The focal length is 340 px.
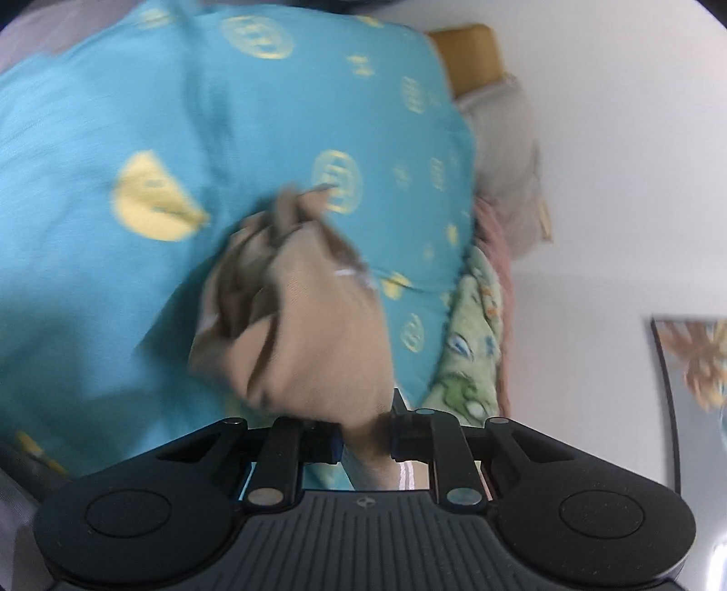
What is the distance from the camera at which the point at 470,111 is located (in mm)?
890

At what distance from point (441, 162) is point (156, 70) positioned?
70.6 centimetres

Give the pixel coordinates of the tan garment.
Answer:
(314, 328)

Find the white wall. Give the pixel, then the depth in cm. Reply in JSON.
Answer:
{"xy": [614, 137], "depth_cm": 89.8}

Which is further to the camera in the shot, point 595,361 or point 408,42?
point 595,361

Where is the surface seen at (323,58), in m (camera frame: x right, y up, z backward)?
(-0.054, 0.330, -0.338)

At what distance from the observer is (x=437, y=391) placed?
29.46 inches

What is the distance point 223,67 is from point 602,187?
1416mm

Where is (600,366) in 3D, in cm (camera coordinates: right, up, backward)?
(84.8, -17.8, -100.5)

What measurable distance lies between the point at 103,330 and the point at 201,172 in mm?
130

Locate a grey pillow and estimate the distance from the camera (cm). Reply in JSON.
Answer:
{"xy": [505, 155], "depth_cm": 97.2}

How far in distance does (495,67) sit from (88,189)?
1206 millimetres

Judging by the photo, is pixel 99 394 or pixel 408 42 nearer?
pixel 99 394

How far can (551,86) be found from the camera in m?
0.882

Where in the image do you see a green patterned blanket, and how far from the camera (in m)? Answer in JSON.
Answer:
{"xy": [473, 337], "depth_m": 0.854}

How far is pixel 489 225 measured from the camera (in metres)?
1.070

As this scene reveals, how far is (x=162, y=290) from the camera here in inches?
7.88

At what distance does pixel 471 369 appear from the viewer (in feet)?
2.630

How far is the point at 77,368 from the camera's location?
0.144 metres

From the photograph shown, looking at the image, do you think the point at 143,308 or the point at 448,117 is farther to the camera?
the point at 448,117

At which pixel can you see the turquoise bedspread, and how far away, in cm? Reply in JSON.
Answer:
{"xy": [114, 114], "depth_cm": 14.2}

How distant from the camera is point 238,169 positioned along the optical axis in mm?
237
